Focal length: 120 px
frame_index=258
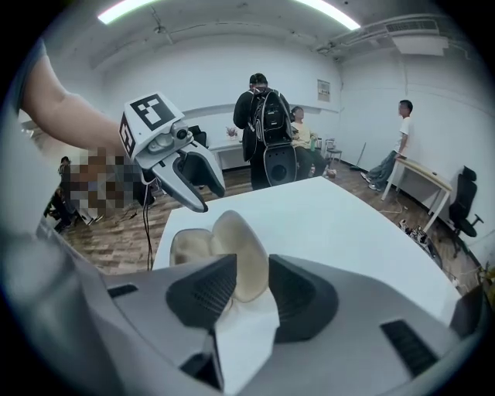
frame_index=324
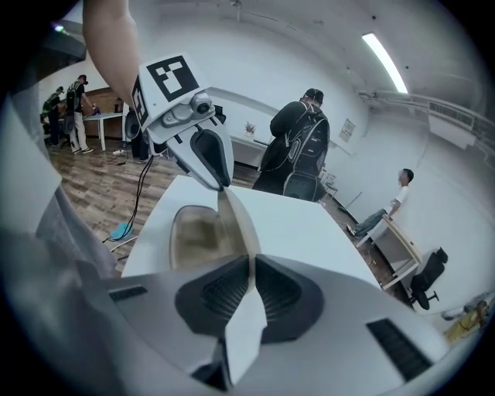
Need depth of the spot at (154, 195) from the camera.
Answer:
1126 millimetres.
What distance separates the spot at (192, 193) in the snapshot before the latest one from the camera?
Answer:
149 millimetres.
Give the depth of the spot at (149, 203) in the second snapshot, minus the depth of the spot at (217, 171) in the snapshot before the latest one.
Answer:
832 millimetres.
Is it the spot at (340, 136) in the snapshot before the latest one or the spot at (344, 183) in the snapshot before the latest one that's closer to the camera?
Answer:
The spot at (344, 183) in the snapshot before the latest one.
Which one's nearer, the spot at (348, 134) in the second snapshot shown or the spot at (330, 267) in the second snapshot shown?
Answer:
The spot at (330, 267) in the second snapshot shown.
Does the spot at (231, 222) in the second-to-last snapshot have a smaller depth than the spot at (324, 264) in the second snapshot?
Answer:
Yep.
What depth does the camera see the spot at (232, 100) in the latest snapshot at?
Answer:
1883 millimetres.
